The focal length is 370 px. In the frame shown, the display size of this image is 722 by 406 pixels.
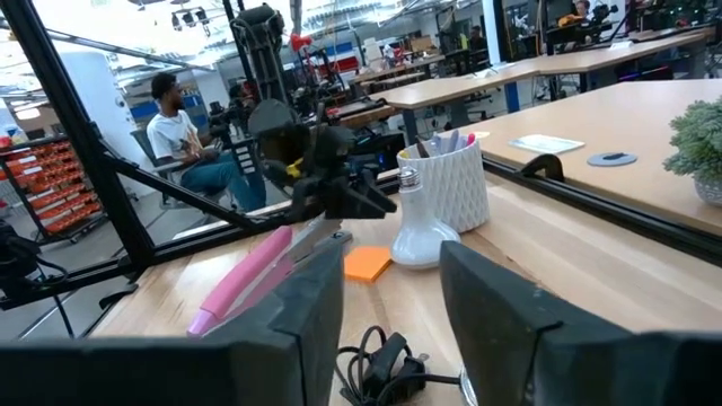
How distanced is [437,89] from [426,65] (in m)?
2.042

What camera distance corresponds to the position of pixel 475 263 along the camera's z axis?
88mm

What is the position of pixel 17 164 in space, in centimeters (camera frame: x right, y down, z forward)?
(-320.2, -34.1, 337.9)

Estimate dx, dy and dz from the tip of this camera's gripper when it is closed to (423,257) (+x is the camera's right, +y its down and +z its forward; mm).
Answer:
(60, 50, 339)

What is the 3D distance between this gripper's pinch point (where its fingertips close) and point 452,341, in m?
0.255

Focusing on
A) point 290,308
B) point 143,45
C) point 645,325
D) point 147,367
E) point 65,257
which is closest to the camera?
point 147,367

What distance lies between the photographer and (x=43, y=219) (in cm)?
349.1

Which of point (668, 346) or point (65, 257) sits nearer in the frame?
point (668, 346)

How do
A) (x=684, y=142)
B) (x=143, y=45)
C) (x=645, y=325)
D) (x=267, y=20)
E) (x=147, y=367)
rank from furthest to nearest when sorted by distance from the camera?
1. (x=143, y=45)
2. (x=267, y=20)
3. (x=684, y=142)
4. (x=645, y=325)
5. (x=147, y=367)

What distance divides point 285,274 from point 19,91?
14.950 feet

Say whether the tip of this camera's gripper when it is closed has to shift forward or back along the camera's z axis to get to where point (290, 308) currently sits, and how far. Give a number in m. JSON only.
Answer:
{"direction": "back", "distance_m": 0.042}

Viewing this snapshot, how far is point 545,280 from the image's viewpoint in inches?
14.92

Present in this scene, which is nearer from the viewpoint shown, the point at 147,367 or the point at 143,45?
the point at 147,367

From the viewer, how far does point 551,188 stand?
1.847 ft

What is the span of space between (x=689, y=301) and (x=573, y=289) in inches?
3.35

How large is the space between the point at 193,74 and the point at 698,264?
15.847ft

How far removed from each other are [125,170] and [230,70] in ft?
13.525

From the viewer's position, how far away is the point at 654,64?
2.694m

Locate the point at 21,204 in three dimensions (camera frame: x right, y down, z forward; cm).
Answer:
(-317.6, 3.2, 339.5)

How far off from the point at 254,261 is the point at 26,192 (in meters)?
4.240

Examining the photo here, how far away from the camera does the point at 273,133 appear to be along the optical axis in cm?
48.4

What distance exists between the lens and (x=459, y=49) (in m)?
4.517

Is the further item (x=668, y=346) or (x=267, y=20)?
(x=267, y=20)

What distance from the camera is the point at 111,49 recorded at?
4083mm

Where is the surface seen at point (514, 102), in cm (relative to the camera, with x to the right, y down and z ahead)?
(143.5, -95.3, 354.0)

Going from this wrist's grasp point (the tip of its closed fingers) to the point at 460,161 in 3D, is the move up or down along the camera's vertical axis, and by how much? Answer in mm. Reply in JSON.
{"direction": "up", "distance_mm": 71}

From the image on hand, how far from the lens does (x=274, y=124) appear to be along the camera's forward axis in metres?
0.482
